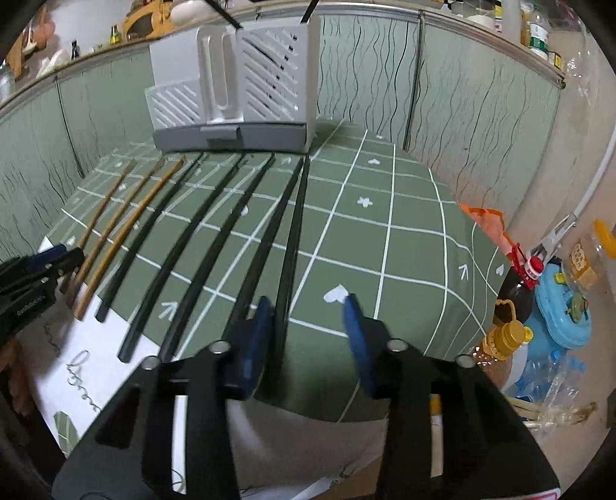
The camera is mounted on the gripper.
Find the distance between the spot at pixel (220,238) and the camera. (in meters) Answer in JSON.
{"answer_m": 0.173}
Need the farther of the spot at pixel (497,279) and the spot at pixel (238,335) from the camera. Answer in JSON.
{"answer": "spot at pixel (497,279)"}
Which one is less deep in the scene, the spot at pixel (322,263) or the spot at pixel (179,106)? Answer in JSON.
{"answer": "spot at pixel (322,263)"}
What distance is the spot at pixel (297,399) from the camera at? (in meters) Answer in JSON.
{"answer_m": 0.098}
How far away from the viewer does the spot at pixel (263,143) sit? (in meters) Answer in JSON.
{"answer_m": 0.268}
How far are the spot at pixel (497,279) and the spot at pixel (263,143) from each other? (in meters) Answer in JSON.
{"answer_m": 0.324}
